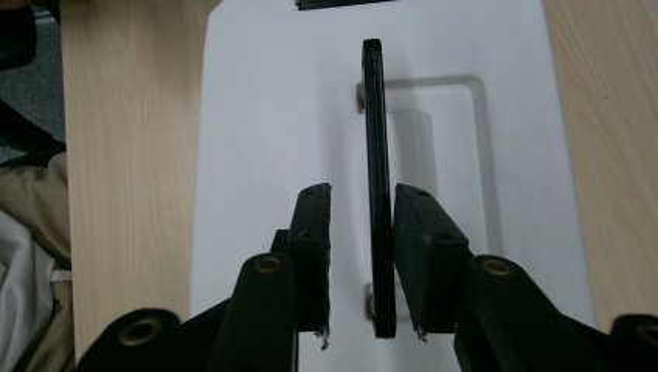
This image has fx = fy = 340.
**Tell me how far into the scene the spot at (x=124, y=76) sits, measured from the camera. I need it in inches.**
13.5 inches.

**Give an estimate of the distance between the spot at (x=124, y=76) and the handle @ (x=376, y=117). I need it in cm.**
33.8 centimeters.

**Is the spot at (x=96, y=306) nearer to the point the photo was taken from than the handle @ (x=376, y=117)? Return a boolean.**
False

